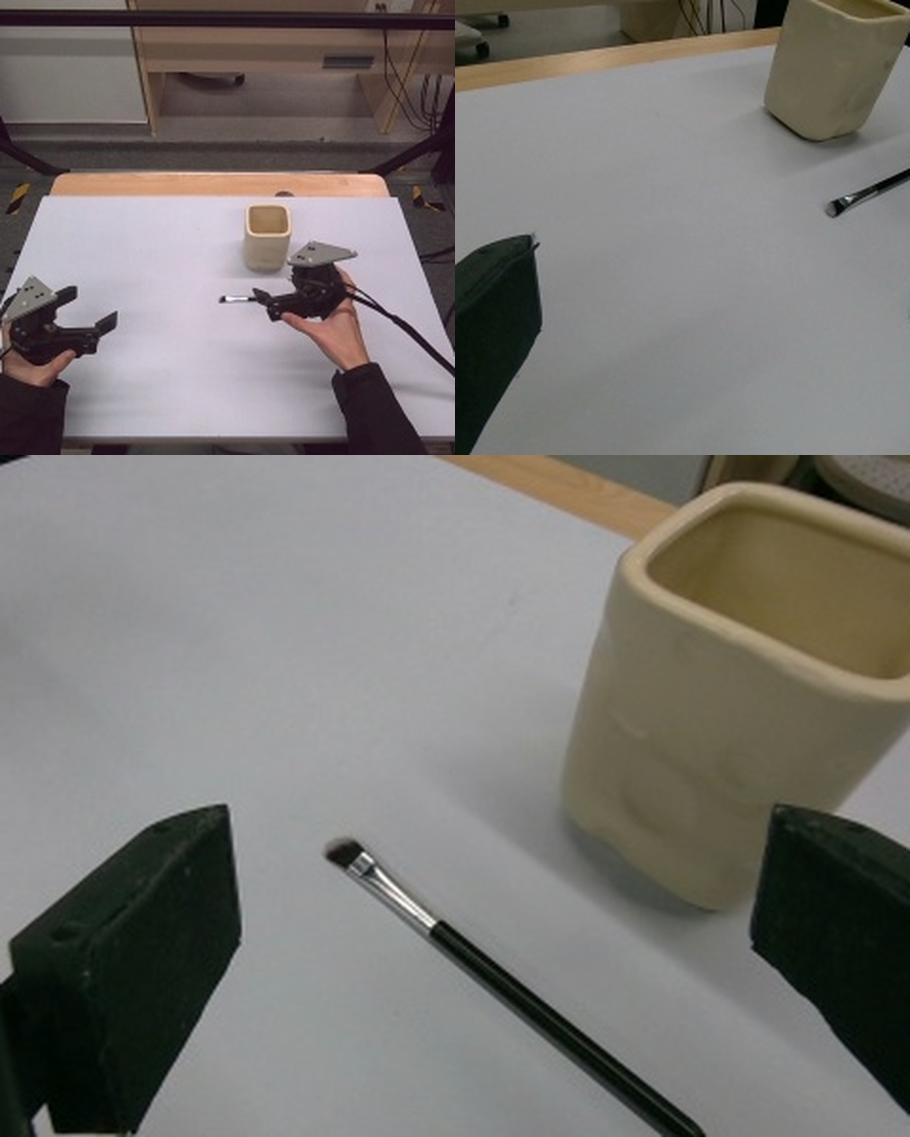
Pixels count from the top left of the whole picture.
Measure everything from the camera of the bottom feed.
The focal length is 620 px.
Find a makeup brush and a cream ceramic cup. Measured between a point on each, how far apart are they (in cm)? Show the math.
Makeup brush: pixel (506, 994), depth ≈ 19.8 cm
Cream ceramic cup: pixel (748, 681), depth ≈ 14.6 cm
Offset across the image ≈ 10.4 cm
Depth offset = 19.8 - 14.6 = 5.2 cm
Total distance = √(offset across the image² + depth offset²) = √(10.4² + 5.2²) = 11.6 cm
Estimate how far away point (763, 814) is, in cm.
16.5
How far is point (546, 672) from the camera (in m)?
0.295
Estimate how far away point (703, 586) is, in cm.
21.1
